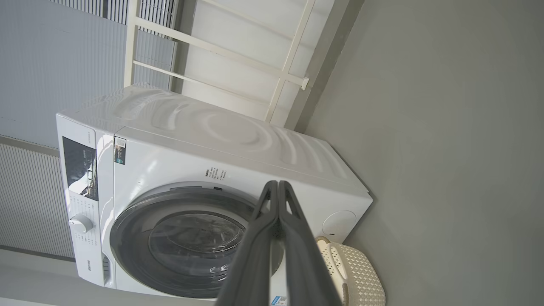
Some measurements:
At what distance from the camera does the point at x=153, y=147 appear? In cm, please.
42.6cm, roughly.

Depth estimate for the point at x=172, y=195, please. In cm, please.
Around 44.5cm.

